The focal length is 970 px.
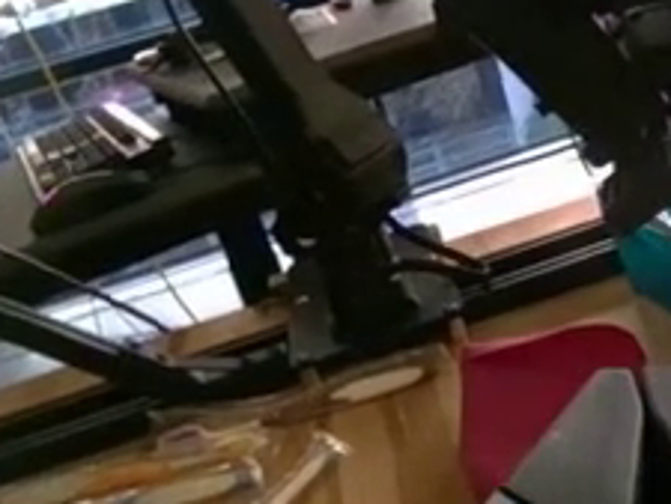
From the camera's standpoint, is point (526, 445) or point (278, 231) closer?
point (526, 445)

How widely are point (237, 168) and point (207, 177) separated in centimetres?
3.2

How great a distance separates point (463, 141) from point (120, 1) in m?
1.285

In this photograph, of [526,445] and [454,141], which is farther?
[454,141]

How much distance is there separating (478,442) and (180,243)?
0.606 m

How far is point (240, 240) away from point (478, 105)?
2.608 meters

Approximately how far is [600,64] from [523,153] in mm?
3176

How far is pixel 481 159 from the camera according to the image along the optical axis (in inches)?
144.90

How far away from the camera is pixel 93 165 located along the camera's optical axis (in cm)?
117.9

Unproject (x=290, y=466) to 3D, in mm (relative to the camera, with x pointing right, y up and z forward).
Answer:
(-23, -126, 591)

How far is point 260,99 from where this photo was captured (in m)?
0.661

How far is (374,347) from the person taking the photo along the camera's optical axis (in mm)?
679

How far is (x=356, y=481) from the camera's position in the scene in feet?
1.838

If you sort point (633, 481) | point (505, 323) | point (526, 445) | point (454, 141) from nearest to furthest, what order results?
point (633, 481) → point (526, 445) → point (505, 323) → point (454, 141)

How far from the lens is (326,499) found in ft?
1.812

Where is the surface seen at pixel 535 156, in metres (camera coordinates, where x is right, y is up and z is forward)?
(0.750, 0.358, 3.561)

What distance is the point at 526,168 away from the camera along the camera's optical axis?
346.9 centimetres

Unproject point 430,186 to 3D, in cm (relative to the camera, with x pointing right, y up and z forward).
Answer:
(36.4, 24.4, 360.6)

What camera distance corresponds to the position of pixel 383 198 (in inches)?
26.68

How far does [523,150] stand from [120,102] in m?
2.356

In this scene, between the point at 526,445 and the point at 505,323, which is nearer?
the point at 526,445

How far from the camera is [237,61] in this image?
2.168 ft

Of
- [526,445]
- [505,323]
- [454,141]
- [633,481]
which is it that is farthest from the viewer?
[454,141]
